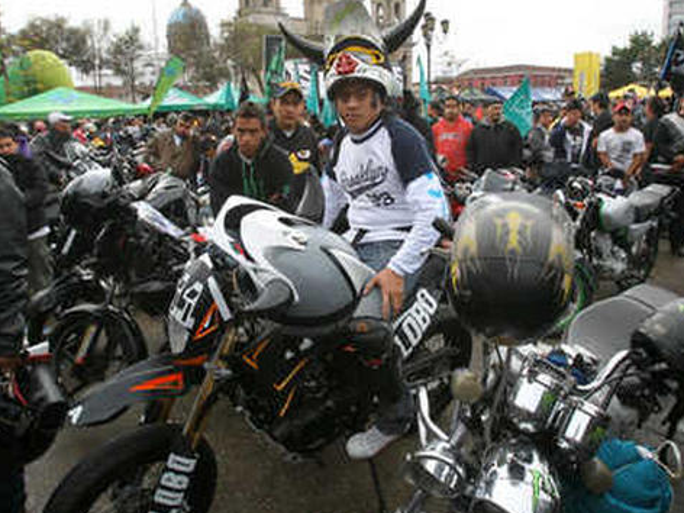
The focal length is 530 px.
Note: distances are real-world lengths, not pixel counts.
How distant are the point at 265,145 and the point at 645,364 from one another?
301 centimetres

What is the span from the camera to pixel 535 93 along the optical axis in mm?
39346

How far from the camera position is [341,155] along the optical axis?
2.84 m

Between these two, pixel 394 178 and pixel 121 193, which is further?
pixel 121 193

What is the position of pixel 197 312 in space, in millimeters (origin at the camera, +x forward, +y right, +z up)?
(2036, -557, -215)

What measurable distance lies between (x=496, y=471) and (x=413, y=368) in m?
1.38

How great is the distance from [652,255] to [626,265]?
0.57m

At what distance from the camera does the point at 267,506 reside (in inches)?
104

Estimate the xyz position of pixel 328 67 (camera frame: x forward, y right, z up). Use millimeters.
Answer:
(2573, -68, 934)

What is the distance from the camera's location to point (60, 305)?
3.70 metres

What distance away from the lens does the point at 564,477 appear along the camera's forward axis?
179 centimetres

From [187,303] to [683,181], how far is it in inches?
271

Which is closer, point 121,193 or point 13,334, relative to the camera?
point 13,334

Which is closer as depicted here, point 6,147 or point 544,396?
point 544,396

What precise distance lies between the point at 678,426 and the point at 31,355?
2.70 m

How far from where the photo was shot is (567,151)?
8.18m

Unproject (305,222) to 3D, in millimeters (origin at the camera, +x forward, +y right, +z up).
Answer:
(2291, -161, 150)

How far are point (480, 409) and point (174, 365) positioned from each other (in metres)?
1.20

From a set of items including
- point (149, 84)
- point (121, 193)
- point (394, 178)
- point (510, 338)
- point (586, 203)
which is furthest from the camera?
point (149, 84)

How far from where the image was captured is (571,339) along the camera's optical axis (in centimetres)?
244

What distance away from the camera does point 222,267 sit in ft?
6.87

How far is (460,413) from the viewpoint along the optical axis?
180cm

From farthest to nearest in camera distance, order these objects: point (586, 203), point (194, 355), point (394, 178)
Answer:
point (586, 203)
point (394, 178)
point (194, 355)
